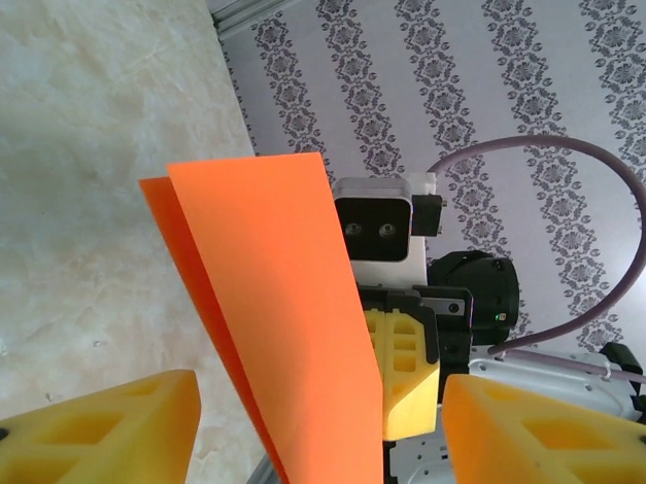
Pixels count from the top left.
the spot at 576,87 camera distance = 25.8 inches.
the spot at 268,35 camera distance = 30.7 inches.
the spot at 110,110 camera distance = 16.2 inches.
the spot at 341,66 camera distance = 29.6 inches.
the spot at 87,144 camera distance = 14.5 inches.
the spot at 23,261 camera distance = 11.2 inches.
